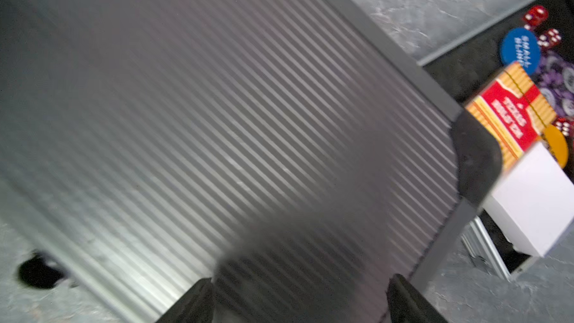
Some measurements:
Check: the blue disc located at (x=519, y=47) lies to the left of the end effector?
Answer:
no
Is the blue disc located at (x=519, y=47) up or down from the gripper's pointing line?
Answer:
up
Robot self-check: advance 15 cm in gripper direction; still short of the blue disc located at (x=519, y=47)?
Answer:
yes
